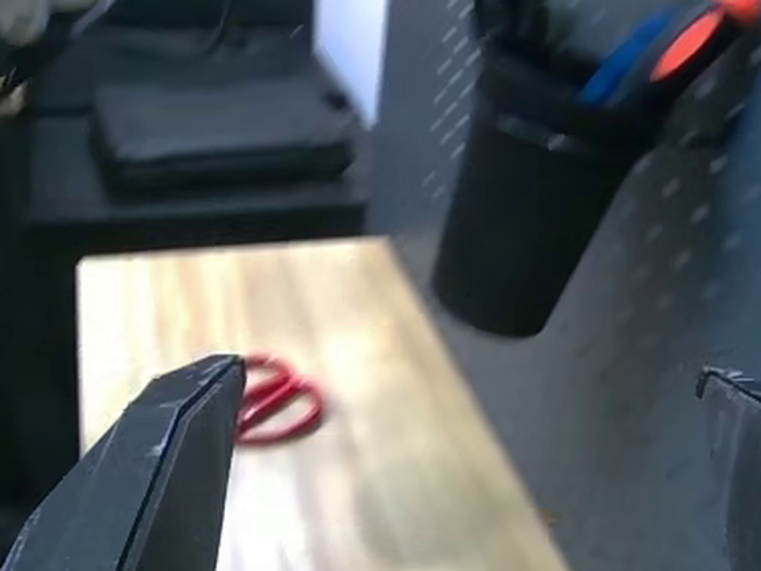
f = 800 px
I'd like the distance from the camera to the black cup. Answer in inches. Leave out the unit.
12.3
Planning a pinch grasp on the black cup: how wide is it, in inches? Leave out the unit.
2.5
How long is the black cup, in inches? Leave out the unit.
5.1
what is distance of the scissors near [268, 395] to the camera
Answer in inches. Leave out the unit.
24.1
